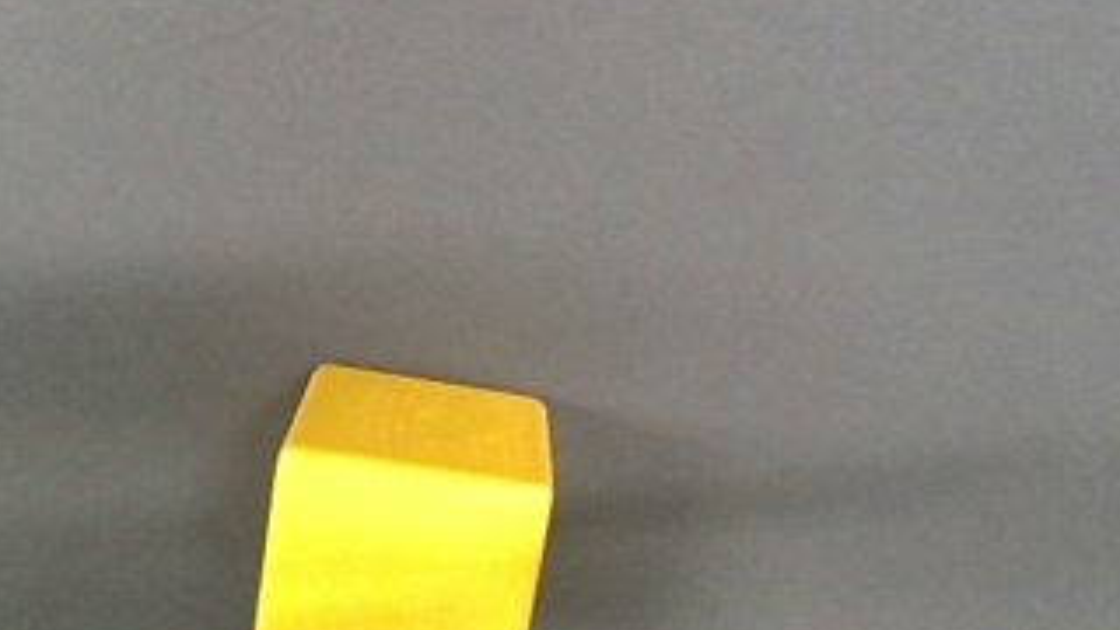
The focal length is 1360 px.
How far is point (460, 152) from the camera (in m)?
0.28
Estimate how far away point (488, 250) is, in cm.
28.5
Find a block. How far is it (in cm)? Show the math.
Location: (400, 596)
Endpoints: (268, 525), (540, 570)
Size in pixels = √((540 − 268)² + (570 − 525)²) = 276 px
Physical size ≈ 4.9 cm
Distance from the camera = focal length × physical size ÷ size in pixels = 1360 × 4.9 ÷ 276 = 24.1 cm
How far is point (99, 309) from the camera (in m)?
0.29
